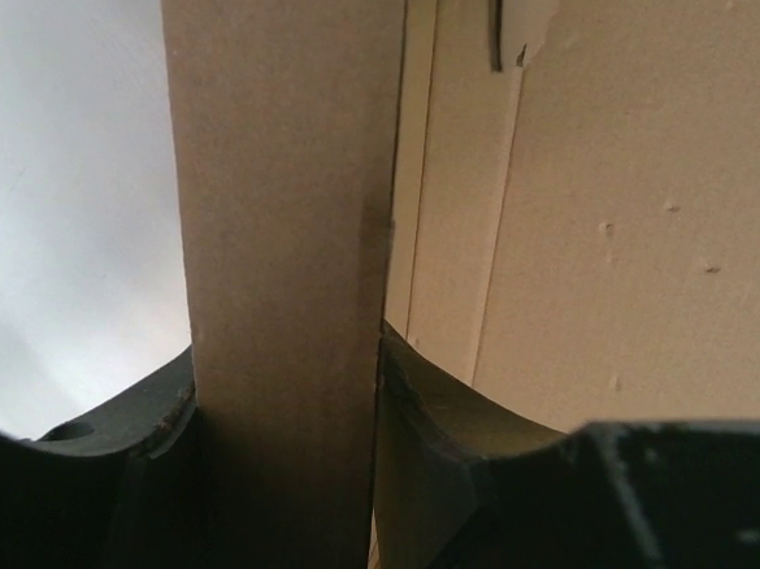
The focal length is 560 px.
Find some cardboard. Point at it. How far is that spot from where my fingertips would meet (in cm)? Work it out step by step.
Where the fingertips would meet: at (300, 325), depth ≈ 14.9 cm
Cardboard: at (282, 16), depth ≈ 6.4 cm
Ahead = object depth − fingertip depth = 6.4 − 14.9 = -8.5 cm
Right of the fingertips ≈ -0.1 cm
Down from the fingertips ≈ -4.6 cm
Distance = √(ahead² + right² + down²) = √((-8.5)² + (-0.1)² + (-4.6)²) = 9.7 cm
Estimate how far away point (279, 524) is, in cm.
9.1
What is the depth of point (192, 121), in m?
0.070
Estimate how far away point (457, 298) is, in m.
0.209
